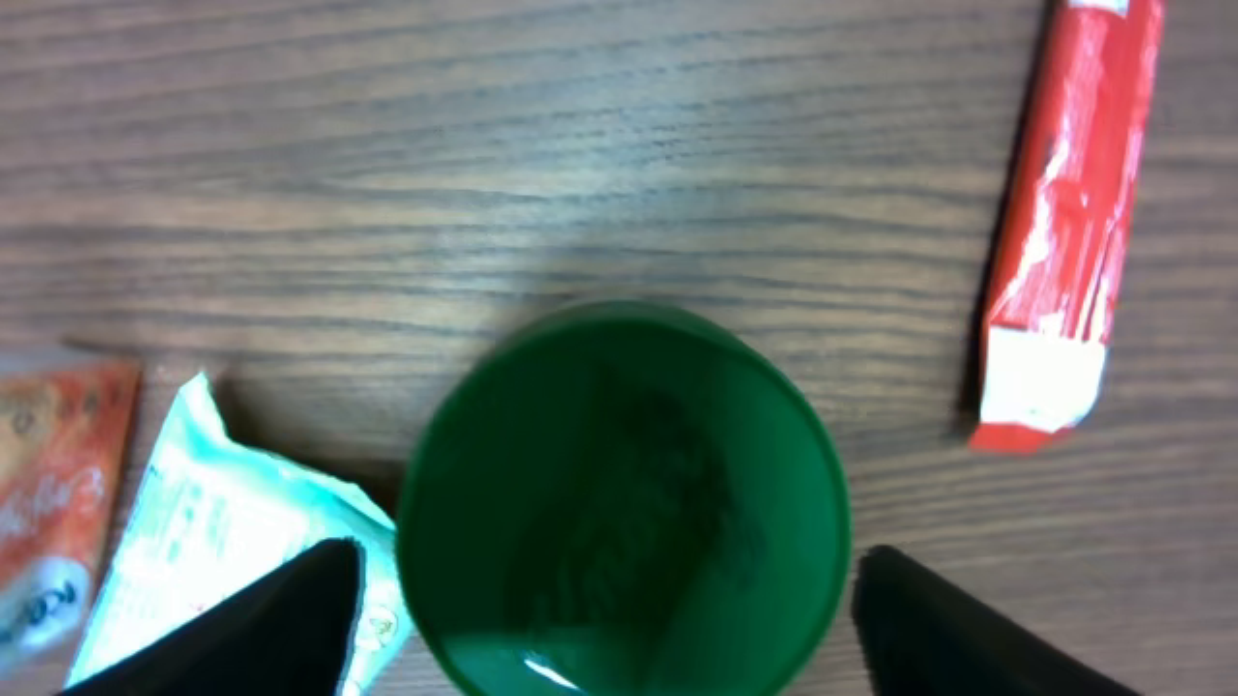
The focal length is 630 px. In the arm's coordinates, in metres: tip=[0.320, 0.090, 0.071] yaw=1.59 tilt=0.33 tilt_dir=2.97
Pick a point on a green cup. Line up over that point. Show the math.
Green cup: pixel (623, 497)
Spot straight below the gripper: (612, 575)
Error right in the image ≈ 0.001 m
Error up in the image ≈ 0.015 m
Image right, in the arm's axes = (cos(yaw), sin(yaw)) = (cos(1.59), sin(1.59)) = (-0.019, 1.000)
Image up, in the arm's axes = (-sin(yaw), cos(yaw)) = (-1.000, -0.019)
Move = error right × image right + error up × image up = 0.001 × (-0.019, 1.000) + 0.015 × (-1.000, -0.019) = (-0.015, 0.001) m
New position = tip + move = (0.320, 0.090) + (-0.015, 0.001) = (0.305, 0.091) m
Distance to move = √((-0.015)² + 0.001²) = 0.015 m
Already lined up (within 0.02 m)? 0.015 < 0.02, so yes
